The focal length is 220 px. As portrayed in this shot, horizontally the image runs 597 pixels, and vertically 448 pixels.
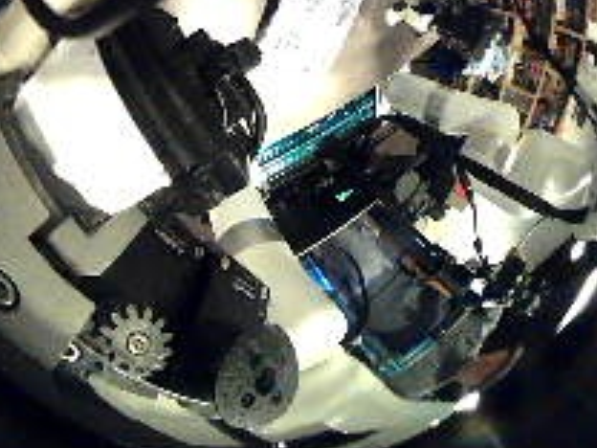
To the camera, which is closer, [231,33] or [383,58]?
[231,33]

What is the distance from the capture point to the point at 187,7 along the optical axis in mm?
98

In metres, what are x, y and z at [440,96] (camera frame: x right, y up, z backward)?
(0.301, 0.204, -0.361)

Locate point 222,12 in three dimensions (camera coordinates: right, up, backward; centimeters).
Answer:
(-6.5, 17.1, -11.6)

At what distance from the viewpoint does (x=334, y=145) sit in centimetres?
50.0

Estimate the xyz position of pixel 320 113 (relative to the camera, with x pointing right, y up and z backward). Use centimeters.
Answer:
(3.4, 14.6, -28.1)

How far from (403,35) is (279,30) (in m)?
0.25

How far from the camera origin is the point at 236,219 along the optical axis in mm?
330

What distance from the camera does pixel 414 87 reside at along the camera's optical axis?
39.1 cm

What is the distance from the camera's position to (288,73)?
20.4 centimetres

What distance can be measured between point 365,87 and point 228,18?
9.76 inches

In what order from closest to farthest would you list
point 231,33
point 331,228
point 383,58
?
1. point 231,33
2. point 383,58
3. point 331,228

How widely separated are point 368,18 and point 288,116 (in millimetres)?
180

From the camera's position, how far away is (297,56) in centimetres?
19.0

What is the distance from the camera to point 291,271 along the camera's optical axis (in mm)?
310

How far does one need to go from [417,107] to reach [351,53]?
258mm

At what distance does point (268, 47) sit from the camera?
6.51 inches

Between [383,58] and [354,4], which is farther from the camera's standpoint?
[383,58]

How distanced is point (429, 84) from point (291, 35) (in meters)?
0.37

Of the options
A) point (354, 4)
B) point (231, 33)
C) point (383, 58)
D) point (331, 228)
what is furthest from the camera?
point (331, 228)

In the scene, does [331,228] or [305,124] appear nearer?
[305,124]

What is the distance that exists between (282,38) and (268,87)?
0.06 metres

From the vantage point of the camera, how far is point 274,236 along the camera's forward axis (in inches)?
13.22
